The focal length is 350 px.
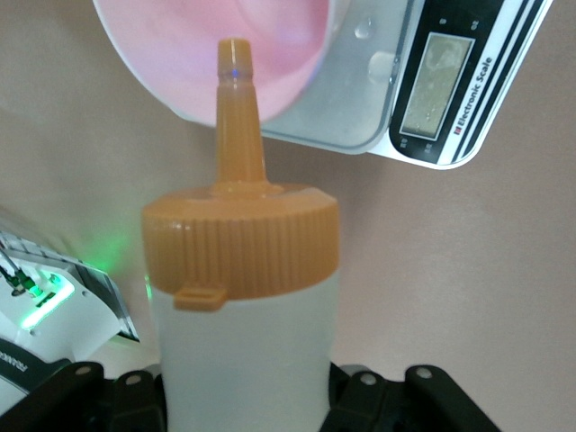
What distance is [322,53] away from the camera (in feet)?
0.558

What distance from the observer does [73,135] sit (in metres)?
0.339

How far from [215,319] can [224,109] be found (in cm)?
13.7

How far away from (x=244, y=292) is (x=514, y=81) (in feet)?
0.636

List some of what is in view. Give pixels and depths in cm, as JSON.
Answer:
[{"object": "scale", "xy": [432, 90], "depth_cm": 18.5}, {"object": "frosted bottle", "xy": [244, 334], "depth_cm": 8.0}, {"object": "pink cup", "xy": [216, 63], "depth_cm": 19.9}]

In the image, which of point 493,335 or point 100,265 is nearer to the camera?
point 493,335

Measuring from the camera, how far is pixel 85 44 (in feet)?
0.880

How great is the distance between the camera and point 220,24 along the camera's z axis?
186mm

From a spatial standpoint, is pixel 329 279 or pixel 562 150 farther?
pixel 329 279

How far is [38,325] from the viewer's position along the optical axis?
18.77 inches

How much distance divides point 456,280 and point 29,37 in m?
0.403

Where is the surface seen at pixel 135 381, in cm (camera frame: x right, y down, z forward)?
(-4.9, 5.2, 10.9)

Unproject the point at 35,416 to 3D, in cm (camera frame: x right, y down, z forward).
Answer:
(-6.6, 5.1, 8.9)

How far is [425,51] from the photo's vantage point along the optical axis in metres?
0.174

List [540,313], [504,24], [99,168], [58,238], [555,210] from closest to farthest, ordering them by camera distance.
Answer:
[504,24] < [555,210] < [540,313] < [99,168] < [58,238]

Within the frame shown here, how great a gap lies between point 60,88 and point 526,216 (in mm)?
387

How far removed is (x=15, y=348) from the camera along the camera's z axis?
1.508 ft

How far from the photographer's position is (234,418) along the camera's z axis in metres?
0.089
